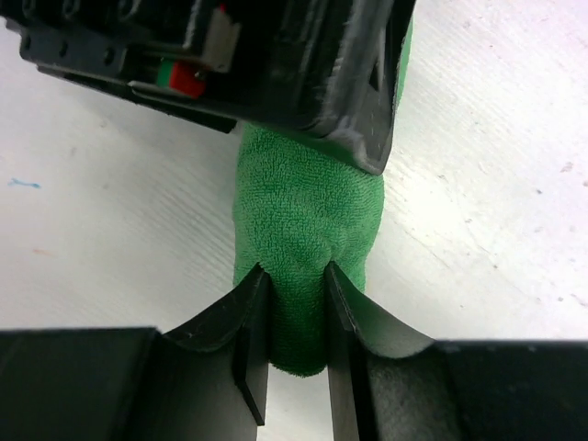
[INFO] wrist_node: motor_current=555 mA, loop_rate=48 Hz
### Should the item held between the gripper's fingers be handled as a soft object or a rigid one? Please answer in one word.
Soft

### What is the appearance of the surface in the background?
It is a pale, whitish surface with small marks and specks.

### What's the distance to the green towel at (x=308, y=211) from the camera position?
0.13 m

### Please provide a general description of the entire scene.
A piece of green fabric is pinched between two dark gripper fingers at the bottom of the view. A black object, with small red and green parts visible on it, covers part of the upper area. The background is a pale surface with scattered marks and specks.

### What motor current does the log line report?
555 mA

